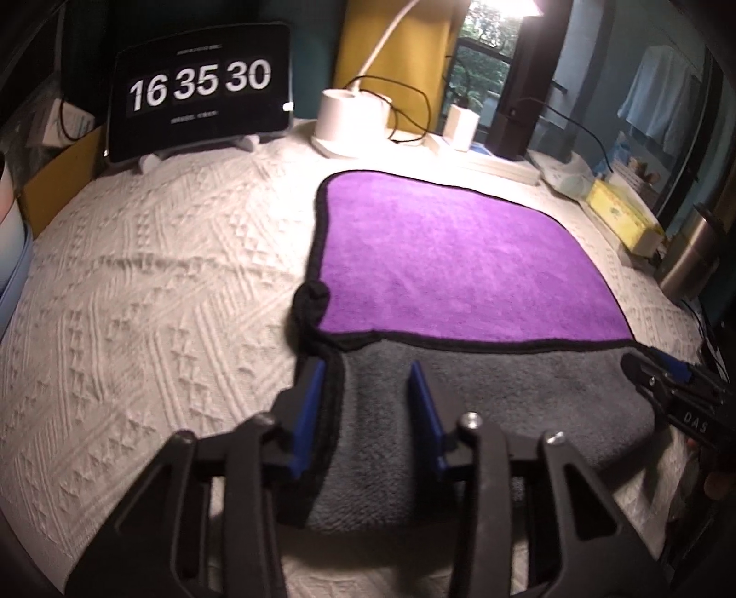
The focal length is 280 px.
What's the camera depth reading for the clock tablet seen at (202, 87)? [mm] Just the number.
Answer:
227
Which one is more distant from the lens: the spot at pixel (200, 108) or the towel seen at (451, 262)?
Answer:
spot at pixel (200, 108)
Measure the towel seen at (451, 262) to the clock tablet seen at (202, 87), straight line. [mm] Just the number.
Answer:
349
